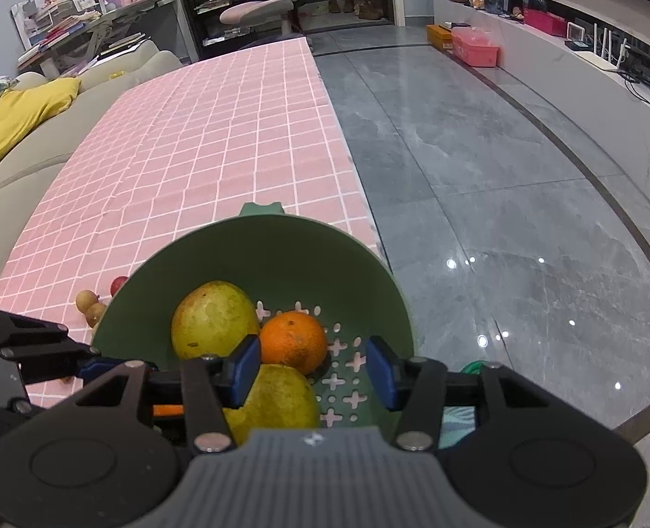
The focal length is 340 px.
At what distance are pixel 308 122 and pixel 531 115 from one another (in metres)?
1.246

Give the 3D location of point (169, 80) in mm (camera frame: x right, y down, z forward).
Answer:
(-445, -532, 814)

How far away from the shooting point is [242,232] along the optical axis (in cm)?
23.4

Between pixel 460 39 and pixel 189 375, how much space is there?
214.6 cm

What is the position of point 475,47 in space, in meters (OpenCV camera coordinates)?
(0.853, -1.205, 1.497)

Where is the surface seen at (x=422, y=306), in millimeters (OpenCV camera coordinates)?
(219, 95, 748)

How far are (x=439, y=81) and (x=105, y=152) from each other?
60.54 inches

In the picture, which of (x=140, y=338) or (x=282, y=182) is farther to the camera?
(x=282, y=182)

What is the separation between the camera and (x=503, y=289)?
0.728m

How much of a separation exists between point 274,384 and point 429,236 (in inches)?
30.04

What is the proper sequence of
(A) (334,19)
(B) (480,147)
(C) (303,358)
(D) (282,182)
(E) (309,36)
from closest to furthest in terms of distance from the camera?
1. (C) (303,358)
2. (D) (282,182)
3. (B) (480,147)
4. (E) (309,36)
5. (A) (334,19)

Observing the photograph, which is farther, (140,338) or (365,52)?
(365,52)

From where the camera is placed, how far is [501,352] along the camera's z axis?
64.2 centimetres

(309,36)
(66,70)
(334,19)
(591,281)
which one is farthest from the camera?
(334,19)

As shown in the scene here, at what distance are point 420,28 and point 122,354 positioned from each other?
10.032 feet

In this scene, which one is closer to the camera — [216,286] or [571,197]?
[216,286]

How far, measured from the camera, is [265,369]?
18.6 cm

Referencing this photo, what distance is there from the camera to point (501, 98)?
131.0 centimetres

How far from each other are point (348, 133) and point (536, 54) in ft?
3.590

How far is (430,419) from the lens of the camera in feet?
0.210

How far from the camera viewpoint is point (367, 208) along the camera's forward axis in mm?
340

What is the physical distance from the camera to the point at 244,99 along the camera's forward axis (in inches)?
22.83

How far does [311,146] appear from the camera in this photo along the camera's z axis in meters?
0.429
